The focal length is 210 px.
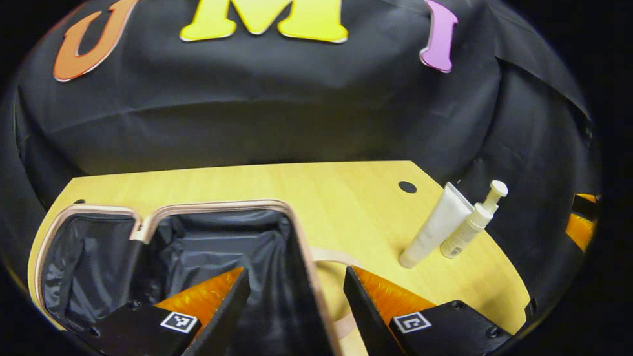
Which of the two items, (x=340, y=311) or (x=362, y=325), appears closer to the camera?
(x=362, y=325)

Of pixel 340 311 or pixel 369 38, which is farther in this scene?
pixel 369 38

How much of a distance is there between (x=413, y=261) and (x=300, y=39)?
1.630 ft

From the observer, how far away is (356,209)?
404mm

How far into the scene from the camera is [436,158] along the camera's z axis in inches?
25.40

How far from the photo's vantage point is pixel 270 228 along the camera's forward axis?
29.8cm

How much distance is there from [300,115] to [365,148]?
0.705 feet

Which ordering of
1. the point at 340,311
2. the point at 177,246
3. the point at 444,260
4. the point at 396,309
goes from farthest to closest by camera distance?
the point at 444,260, the point at 177,246, the point at 340,311, the point at 396,309

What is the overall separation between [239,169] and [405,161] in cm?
51.0

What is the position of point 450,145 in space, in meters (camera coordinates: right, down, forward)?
(0.480, -0.135, 0.621)

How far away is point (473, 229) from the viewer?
257mm

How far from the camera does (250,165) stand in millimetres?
488

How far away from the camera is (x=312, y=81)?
39.1 cm

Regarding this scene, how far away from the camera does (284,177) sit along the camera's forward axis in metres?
0.469

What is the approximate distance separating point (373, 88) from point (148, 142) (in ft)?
1.809

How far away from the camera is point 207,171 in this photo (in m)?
0.445

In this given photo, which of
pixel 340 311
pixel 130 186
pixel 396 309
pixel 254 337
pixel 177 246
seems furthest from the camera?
pixel 130 186

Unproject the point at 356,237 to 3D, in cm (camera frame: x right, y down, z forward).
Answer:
(6.9, 11.4, 33.6)

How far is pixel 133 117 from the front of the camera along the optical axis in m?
0.311

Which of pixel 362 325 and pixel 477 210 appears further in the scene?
pixel 477 210

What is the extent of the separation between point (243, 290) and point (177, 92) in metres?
0.430

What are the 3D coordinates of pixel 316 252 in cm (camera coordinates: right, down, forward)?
(0.1, 10.6, 24.6)

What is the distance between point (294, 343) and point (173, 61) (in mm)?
566
